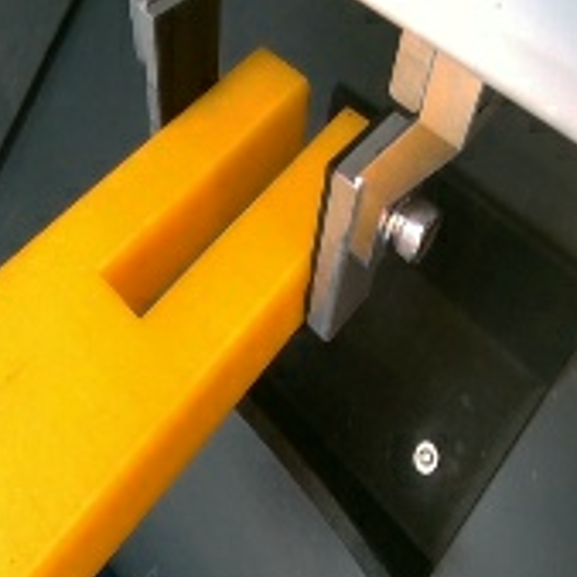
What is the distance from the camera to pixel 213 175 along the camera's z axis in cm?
15.1

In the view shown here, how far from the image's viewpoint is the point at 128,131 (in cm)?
32.3

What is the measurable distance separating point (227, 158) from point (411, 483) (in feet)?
0.452

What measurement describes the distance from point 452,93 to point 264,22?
0.215m

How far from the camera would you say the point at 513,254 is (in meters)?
0.209

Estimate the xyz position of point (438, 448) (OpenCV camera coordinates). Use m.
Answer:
(0.062, 0.051, 0.231)

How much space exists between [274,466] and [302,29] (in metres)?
0.171

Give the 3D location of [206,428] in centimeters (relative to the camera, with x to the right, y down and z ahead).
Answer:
(-2.0, 2.5, 12.7)

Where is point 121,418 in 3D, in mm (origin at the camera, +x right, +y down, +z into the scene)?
(-36, 21, 110)

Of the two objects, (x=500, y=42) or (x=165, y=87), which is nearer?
(x=500, y=42)

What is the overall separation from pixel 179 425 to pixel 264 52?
0.329ft

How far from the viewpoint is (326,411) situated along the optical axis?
0.249m

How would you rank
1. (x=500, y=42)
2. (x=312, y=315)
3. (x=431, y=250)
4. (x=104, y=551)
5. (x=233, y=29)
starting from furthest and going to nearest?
(x=233, y=29)
(x=431, y=250)
(x=312, y=315)
(x=104, y=551)
(x=500, y=42)

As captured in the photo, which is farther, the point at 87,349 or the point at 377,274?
the point at 377,274

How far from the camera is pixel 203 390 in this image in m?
0.119

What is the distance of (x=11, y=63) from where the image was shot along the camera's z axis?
0.340 meters

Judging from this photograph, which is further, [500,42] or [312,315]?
[312,315]

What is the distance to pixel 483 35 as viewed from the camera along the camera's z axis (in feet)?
0.234

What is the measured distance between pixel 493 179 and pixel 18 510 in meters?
0.216

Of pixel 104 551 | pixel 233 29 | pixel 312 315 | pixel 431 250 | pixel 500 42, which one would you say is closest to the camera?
pixel 500 42

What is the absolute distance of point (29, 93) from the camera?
0.358 metres

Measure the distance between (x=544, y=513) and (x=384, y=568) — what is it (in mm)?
83

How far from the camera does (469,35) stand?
0.239ft
